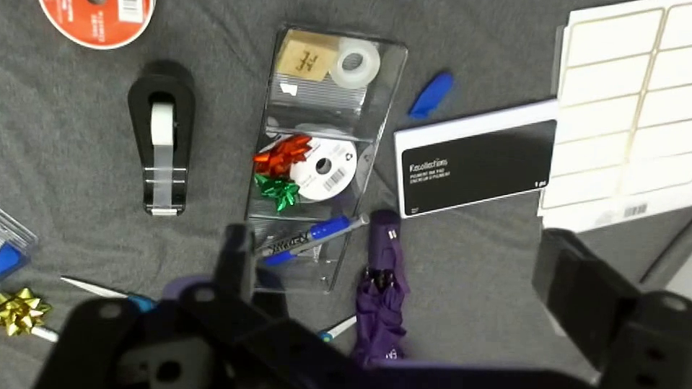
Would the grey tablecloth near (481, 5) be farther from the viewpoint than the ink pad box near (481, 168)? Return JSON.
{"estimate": false}
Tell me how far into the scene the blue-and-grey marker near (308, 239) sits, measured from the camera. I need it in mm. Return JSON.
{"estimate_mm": 654}
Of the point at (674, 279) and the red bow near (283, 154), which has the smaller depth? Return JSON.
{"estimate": "red bow near (283, 154)"}
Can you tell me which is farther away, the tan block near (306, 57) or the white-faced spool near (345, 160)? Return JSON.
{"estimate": "white-faced spool"}
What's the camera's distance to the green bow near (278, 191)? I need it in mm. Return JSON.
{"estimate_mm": 583}
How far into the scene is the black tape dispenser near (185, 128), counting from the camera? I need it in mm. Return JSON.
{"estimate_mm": 515}
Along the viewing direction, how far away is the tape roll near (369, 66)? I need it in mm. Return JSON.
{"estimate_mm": 553}
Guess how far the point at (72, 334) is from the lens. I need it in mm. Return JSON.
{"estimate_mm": 96}
